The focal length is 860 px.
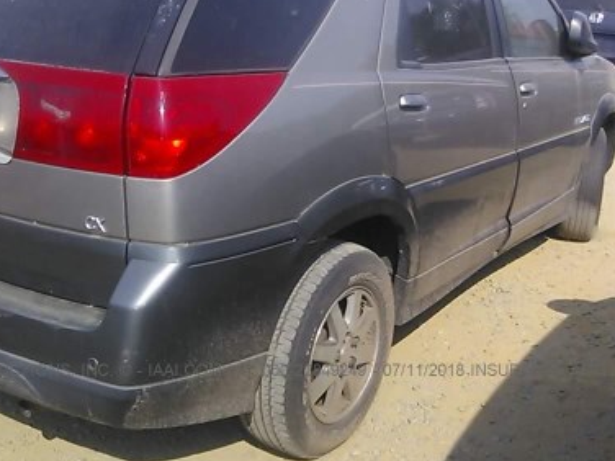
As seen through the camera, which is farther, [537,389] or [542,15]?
[542,15]

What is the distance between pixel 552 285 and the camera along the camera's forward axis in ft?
15.9

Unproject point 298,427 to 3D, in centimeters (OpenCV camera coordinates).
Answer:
(-3, 64, 286)

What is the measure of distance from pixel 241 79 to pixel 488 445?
5.60 ft

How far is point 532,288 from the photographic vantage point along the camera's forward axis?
4769mm

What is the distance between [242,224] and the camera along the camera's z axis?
2442 mm

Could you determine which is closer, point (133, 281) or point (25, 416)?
point (133, 281)

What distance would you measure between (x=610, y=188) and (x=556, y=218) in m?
2.34

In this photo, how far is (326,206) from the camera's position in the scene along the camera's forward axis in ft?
8.91

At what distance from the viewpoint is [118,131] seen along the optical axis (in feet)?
7.33

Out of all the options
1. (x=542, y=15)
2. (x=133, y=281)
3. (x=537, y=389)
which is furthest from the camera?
(x=542, y=15)

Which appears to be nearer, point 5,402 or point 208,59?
point 208,59

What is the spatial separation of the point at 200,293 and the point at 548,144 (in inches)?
101

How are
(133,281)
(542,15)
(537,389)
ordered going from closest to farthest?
(133,281) < (537,389) < (542,15)

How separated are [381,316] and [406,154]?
1.98 ft

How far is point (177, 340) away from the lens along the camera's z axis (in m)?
2.37

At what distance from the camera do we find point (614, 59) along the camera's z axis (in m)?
8.39

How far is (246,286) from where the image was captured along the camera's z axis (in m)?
2.50

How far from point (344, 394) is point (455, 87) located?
127cm

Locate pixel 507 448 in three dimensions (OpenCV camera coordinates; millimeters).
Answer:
(728, 794, 3255)

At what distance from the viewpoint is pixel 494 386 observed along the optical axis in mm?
3700

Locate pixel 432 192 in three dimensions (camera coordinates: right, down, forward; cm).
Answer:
(48, -15, 332)

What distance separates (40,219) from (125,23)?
1.98ft
